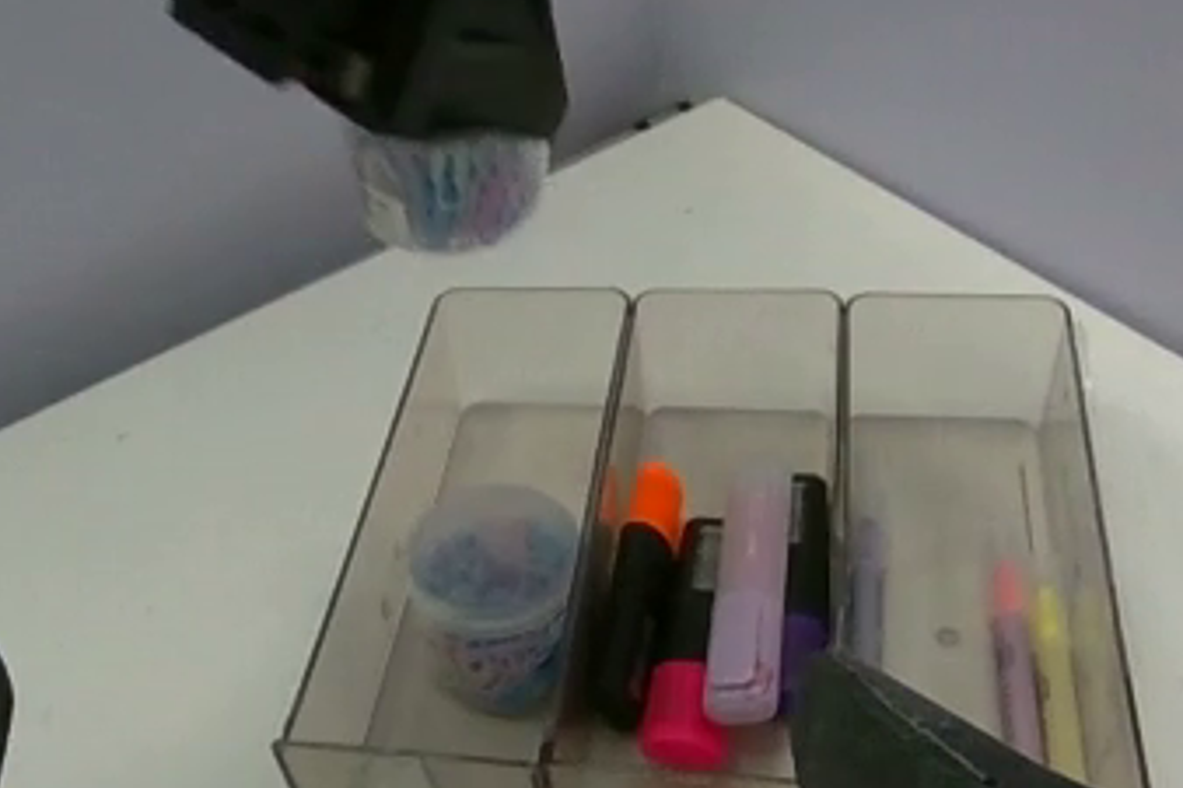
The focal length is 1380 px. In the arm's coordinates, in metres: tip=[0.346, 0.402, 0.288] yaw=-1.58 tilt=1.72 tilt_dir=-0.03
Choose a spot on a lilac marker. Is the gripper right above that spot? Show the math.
Lilac marker: pixel (750, 572)
Spot straight below the gripper: below the image
Offset right in the image ~ 0.074 m
Offset up in the image ~ 0.235 m
Image right, in the arm's axes = (cos(yaw), sin(yaw)) = (cos(-1.58), sin(-1.58)) = (-0.009, -1.000)
Image up, in the arm's axes = (-sin(yaw), cos(yaw)) = (1.000, -0.009)
Move = offset right * image right + offset up * image up = 0.074 * (-0.009, -1.000) + 0.235 * (1.000, -0.009) = (0.234, -0.076) m
Goal = tip + move = (0.346, 0.402) + (0.234, -0.076) = (0.580, 0.326) m
Distance to move = sqrt(0.234**2 + (-0.076)**2) = 0.246 m
Lined up (within 0.02 m)? 0.246 >= 0.02, so no
